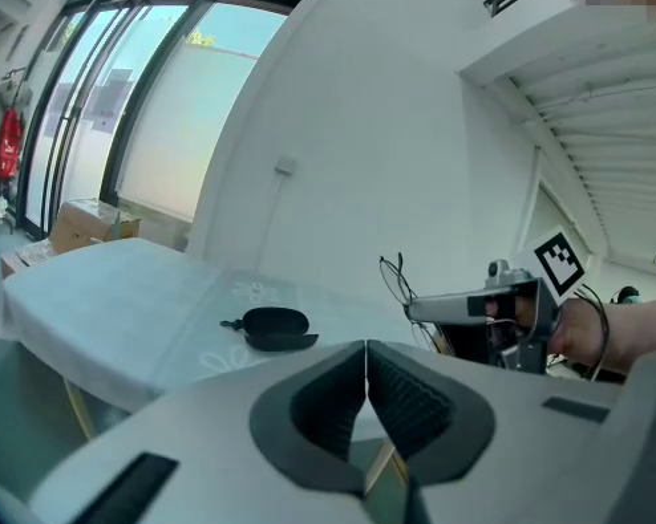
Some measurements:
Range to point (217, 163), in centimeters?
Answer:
Roughly 91.4 cm.
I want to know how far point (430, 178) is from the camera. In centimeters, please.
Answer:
Roughly 107.0 cm.
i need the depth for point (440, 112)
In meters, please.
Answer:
Its depth is about 0.959 m.
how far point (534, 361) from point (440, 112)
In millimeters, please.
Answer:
Roughly 1462 mm in a straight line.
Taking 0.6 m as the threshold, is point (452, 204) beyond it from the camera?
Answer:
yes
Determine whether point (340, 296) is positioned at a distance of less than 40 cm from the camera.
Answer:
no
